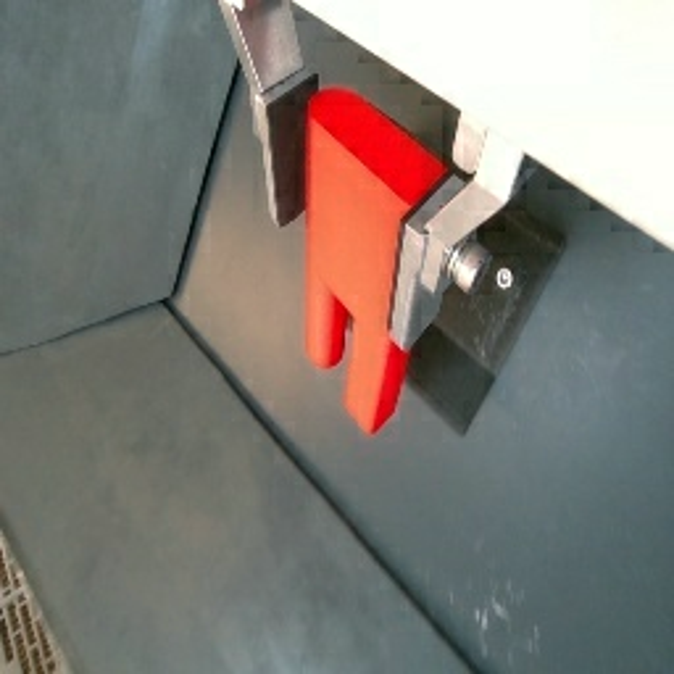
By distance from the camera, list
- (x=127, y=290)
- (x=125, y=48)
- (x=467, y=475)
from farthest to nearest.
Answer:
(x=127, y=290) > (x=125, y=48) > (x=467, y=475)

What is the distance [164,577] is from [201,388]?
0.128 m

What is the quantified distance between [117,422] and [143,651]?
15.4 centimetres

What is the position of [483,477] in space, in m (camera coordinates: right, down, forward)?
(0.110, 0.076, 0.292)

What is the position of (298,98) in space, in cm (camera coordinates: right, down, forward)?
(-1.0, -5.7, 13.1)

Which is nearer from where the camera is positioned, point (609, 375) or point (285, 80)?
point (285, 80)

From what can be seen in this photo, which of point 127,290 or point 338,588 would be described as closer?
point 338,588

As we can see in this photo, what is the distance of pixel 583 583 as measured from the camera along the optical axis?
10.47 inches

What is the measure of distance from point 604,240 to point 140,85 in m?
0.366

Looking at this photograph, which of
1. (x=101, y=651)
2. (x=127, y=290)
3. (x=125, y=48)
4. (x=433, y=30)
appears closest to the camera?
(x=433, y=30)

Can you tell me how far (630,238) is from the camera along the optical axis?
236mm

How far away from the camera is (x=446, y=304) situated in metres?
0.287

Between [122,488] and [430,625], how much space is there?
0.275 metres

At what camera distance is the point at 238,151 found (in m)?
0.374

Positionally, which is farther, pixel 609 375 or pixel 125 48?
pixel 125 48

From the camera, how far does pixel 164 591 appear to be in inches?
13.04

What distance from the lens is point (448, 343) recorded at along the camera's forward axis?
0.937 ft

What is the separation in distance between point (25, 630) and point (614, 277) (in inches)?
41.07

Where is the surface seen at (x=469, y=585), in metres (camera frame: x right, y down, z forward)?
(0.105, 0.139, 0.304)

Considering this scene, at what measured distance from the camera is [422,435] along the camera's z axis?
1.023 ft

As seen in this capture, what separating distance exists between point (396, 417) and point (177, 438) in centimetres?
20.3

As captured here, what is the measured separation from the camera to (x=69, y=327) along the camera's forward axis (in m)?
0.429

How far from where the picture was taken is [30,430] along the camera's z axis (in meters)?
0.393
